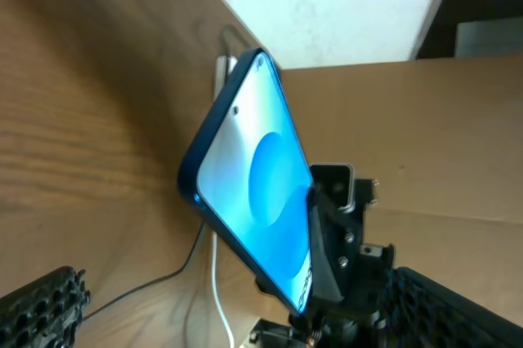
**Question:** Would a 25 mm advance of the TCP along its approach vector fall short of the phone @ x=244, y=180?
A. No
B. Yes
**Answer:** B. Yes

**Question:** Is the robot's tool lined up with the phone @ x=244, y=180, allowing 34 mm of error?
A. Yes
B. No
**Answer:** A. Yes

